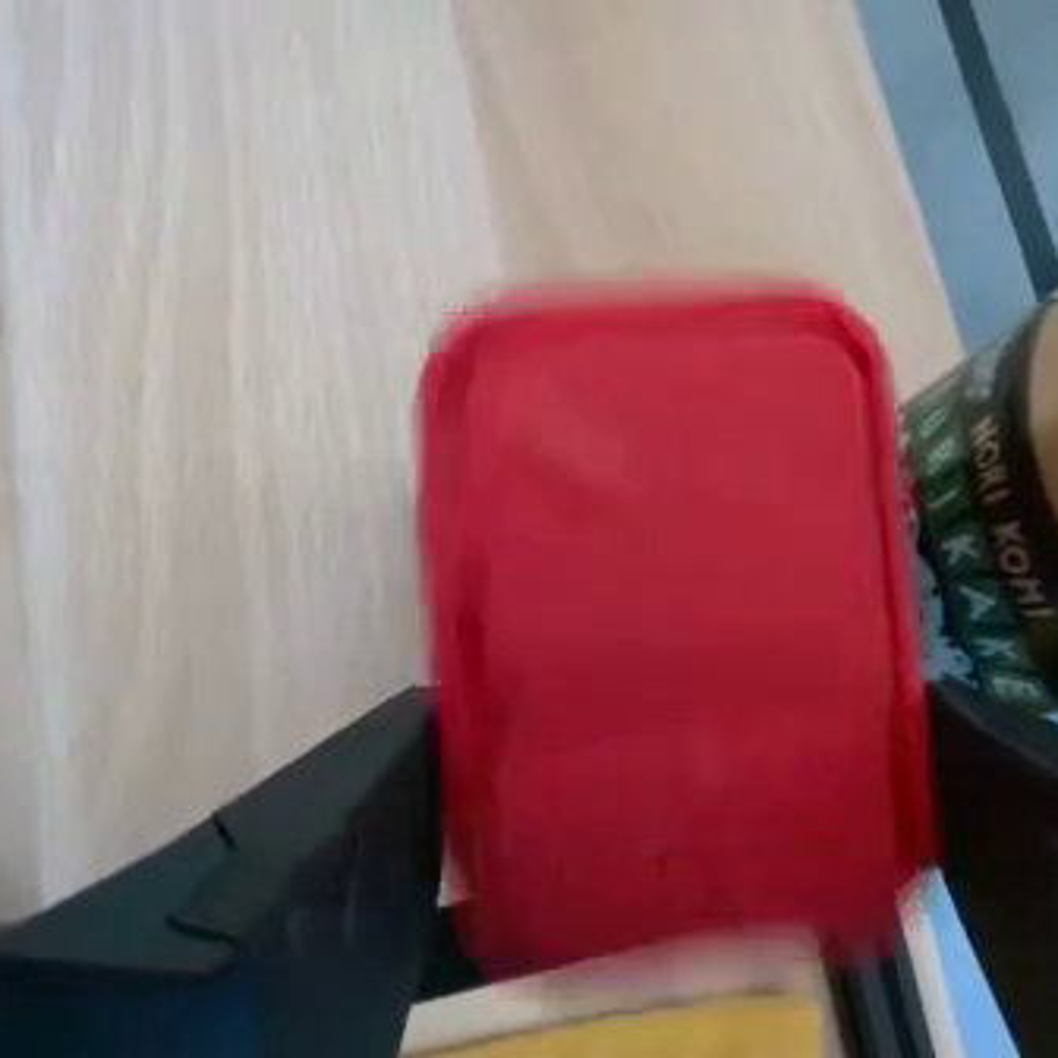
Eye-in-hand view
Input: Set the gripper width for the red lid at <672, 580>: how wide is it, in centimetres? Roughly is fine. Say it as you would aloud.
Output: Four centimetres
